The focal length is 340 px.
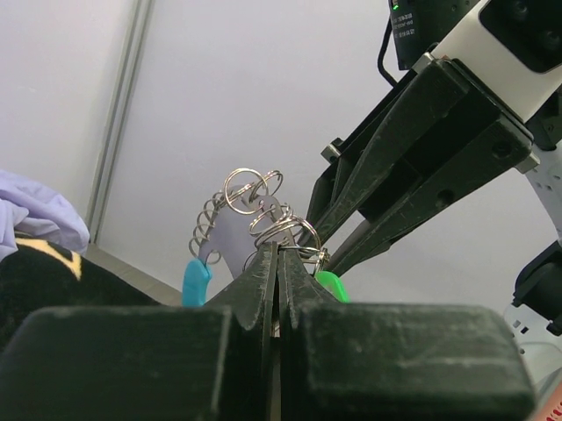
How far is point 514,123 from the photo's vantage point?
0.16m

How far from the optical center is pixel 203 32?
0.72 m

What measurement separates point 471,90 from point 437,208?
0.06 metres

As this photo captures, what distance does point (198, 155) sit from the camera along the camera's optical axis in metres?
0.77

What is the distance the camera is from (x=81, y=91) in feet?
2.28

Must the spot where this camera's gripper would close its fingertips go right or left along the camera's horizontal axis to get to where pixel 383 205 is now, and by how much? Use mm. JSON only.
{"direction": "right", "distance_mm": 58}

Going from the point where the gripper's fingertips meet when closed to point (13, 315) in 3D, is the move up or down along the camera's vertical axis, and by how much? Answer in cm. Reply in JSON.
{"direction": "down", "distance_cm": 8.4}

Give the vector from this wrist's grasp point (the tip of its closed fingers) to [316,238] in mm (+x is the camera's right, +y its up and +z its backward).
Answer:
(19, 4, -17)

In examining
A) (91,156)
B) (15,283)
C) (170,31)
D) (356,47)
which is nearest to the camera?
(15,283)

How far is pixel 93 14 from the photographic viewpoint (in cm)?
65.6

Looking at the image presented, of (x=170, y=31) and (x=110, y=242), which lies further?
(x=110, y=242)

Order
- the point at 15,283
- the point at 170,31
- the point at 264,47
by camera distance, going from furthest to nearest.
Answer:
the point at 170,31, the point at 264,47, the point at 15,283

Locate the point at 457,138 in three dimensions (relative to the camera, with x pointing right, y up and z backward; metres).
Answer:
(0.087, 0.036, -0.167)

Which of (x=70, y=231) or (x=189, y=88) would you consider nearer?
(x=70, y=231)

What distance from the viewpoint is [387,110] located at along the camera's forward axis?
18.8 centimetres

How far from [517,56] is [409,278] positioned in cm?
59.4

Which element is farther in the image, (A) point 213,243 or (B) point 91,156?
(B) point 91,156

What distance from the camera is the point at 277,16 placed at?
2.232ft

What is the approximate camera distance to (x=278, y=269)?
4.52 inches

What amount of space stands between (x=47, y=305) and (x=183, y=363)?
1.353ft

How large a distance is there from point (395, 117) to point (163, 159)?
71.0 cm

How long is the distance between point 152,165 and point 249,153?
244 millimetres

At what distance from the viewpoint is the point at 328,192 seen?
0.22 metres

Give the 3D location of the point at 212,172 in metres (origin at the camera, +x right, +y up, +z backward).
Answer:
(-0.154, 0.088, -0.768)

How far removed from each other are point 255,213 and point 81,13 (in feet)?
2.28

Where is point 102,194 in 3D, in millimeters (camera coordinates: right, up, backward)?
(-438, 43, -838)

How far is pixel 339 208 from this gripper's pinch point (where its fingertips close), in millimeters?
42
